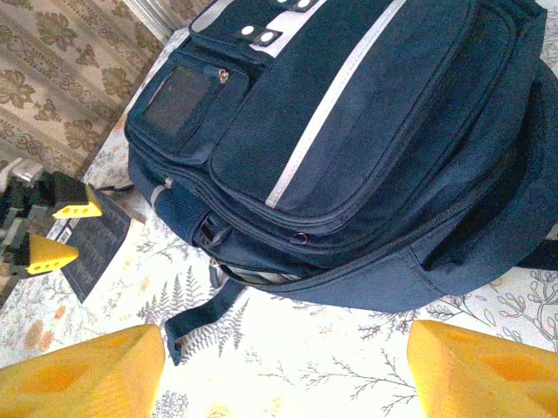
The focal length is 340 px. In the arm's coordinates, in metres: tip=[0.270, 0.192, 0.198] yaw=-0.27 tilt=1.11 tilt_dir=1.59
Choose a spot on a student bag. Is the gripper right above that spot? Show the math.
Student bag: pixel (349, 130)
Going straight down, the gripper lands at: (419, 393)
Gap right in the image ≈ 0.007 m, ignoring height (the point only appears left of the landing spot because of the viewpoint)
Gap up in the image ≈ 0.161 m
Image right, in the arm's axes = (cos(yaw), sin(yaw)) = (cos(-0.27), sin(-0.27)) = (0.964, -0.267)
Image up, in the arm's axes = (-sin(yaw), cos(yaw)) = (0.267, 0.964)
Move = gap right × image right + gap up × image up = 0.007 × (0.964, -0.267) + 0.161 × (0.267, 0.964) = (0.050, 0.153) m
Target = tip + move = (0.270, 0.192) + (0.050, 0.153) = (0.320, 0.345) m
Length of the move = √(0.050² + 0.153²) = 0.161 m
Lined up (within 0.02 m)? 0.161 ≥ 0.02, so no
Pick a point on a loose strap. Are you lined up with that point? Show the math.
Loose strap: pixel (195, 318)
Going straight down, the gripper lands at: (419, 393)
Gap right in the image ≈ -0.192 m
Gap up in the image ≈ 0.076 m
Image right, in the arm's axes = (cos(yaw), sin(yaw)) = (cos(-0.27), sin(-0.27)) = (0.964, -0.267)
Image up, in the arm's axes = (-sin(yaw), cos(yaw)) = (0.267, 0.964)
Move = gap right × image right + gap up × image up = -0.192 × (0.964, -0.267) + 0.076 × (0.267, 0.964) = (-0.165, 0.125) m
Target = tip + move = (0.270, 0.192) + (-0.165, 0.125) = (0.105, 0.317) m
Length of the move = √((-0.165)² + 0.125²) = 0.207 m
Lined up (within 0.02 m)? 0.207 ≥ 0.02, so no
